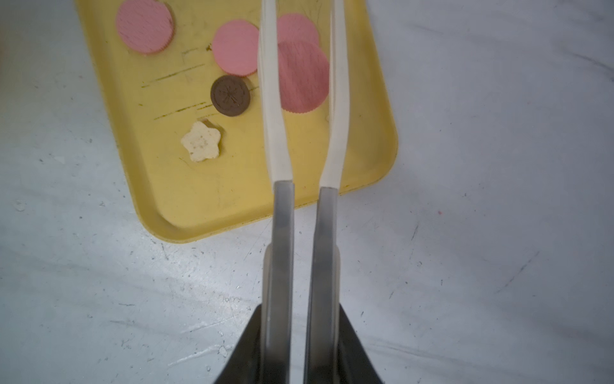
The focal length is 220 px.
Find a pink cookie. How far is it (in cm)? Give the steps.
Location: (144, 19)
Opposite edges: (116, 27), (173, 27)
Span in pixels = 173 - 116 = 57 px
Actual span ≈ 4.3 cm
Distance from the camera = focal length · actual span / span in pixels = 220 · 4.3 / 57 = 16.6 cm
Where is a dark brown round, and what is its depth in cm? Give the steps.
Location: (231, 98)
Opposite edges: (213, 104), (246, 87)
Span in pixels = √((246 - 213)² + (104 - 87)²) = 37 px
Actual span ≈ 3.0 cm
Distance from the camera = focal length · actual span / span in pixels = 220 · 3.0 / 37 = 17.8 cm
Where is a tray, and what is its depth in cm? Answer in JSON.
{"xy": [192, 200], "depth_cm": 18.0}
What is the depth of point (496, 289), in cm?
20.7
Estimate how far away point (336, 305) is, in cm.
6.5
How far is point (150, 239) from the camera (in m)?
0.181
